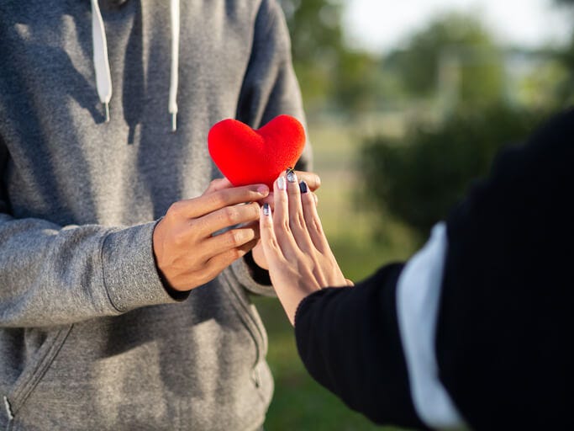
[INFO] pixel (131, 188) observed depth: 1109 mm
[INFO] real distance the red heart plush @ (255, 149) to the hoodie sleeve cuff @ (132, 269): 192 mm
[INFO] pixel (243, 54) observed depth: 1177 mm
[INFO] viewer distance to the hoodie sleeve cuff @ (132, 269): 995 mm
